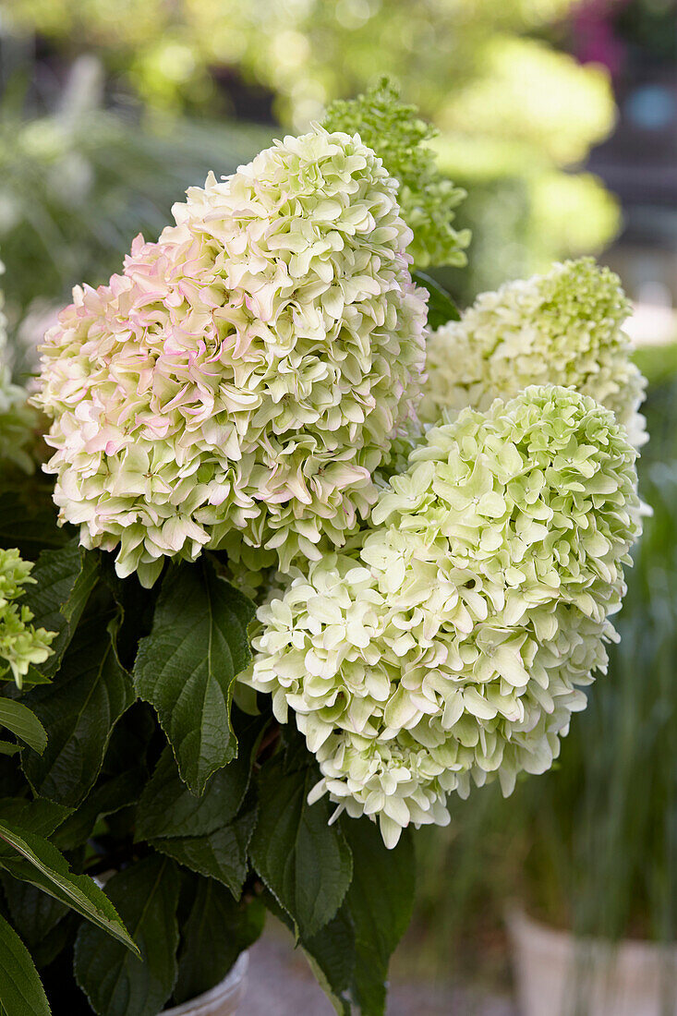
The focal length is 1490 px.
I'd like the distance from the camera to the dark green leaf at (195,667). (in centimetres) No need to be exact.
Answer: about 60 cm
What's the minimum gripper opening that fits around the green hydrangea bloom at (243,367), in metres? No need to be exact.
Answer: about 0.12 m
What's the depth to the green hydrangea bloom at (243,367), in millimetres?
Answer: about 565 mm
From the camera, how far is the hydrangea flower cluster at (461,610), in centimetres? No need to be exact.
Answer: about 56 cm
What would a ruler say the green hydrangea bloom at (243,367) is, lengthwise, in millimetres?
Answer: about 181 mm
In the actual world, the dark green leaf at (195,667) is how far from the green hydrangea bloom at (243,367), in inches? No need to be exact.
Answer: about 5 in
